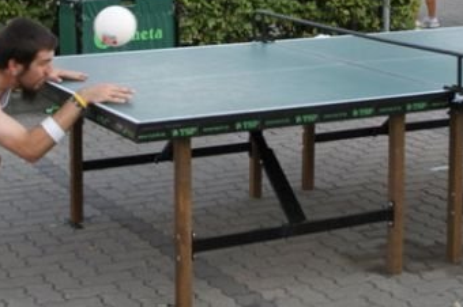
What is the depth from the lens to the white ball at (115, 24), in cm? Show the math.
Opposite edges: (93, 26), (137, 26)
Physical span across the line of sight: about 24.1 cm
Apparent span = 137 - 93 = 44 px
Focal length: about 1120 px
Distance from the camera = focal length * physical span / apparent span = 1120 * 24.1 / 44 = 613.5 cm
